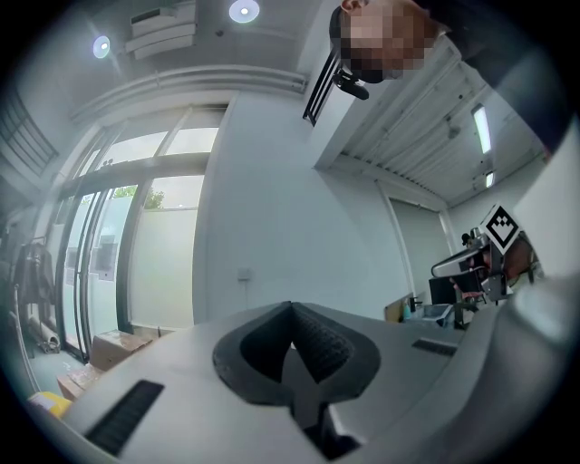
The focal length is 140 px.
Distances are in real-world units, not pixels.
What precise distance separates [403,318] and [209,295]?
193.9 cm

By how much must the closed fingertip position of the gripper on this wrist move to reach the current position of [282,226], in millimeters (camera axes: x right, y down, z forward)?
(-67, -112, 1077)

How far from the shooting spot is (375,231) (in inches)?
59.39

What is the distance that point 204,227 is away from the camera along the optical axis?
97.5cm

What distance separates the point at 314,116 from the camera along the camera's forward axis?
181.3cm

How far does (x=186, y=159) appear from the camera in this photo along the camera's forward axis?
56.36 inches

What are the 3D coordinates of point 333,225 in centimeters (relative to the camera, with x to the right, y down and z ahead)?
(45.9, -7.7, 134.8)

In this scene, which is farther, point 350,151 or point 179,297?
point 350,151

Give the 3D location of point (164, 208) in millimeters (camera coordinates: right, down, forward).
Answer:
(-1425, -274, 1225)

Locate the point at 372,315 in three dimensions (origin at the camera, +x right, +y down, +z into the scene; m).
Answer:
(0.842, 0.845, 1.128)

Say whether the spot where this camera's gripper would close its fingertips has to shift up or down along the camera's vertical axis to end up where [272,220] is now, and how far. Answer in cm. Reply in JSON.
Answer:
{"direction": "up", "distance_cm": 15.9}

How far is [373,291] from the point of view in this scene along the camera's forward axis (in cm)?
122.7

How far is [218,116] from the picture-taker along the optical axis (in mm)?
2043

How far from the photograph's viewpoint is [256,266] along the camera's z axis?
1.01 metres

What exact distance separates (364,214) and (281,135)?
152.4cm

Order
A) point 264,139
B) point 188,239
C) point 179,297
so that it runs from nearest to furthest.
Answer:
point 179,297
point 188,239
point 264,139

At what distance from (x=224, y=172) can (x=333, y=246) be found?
129.6cm

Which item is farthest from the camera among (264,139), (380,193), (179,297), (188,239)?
(380,193)

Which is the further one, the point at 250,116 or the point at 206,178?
the point at 250,116

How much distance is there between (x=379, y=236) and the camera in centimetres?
150.4

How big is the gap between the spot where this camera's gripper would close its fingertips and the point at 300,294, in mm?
1025

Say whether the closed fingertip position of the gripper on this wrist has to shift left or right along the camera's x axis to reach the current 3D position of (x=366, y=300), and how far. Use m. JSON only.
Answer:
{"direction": "right", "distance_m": 0.765}

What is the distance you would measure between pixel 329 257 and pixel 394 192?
193.9 centimetres

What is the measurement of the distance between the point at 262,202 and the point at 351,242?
0.97 meters

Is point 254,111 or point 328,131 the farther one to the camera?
point 254,111

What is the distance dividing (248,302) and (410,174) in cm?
300.3

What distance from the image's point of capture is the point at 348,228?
4.559 ft
